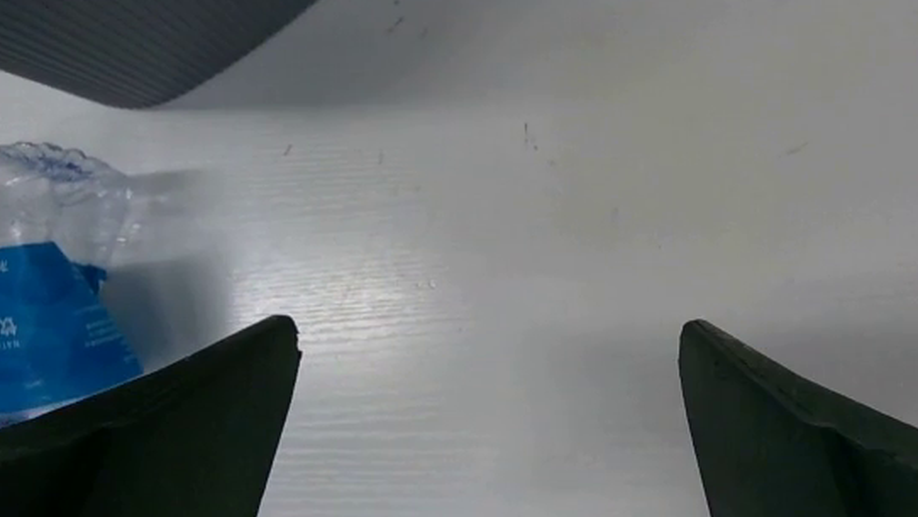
How far forward is the bottle at x=49, y=200, measured from the fingertips along where the gripper points (inches)? Digits only. -> 4.0
The bottle at x=49, y=200 right of the gripper? -> No
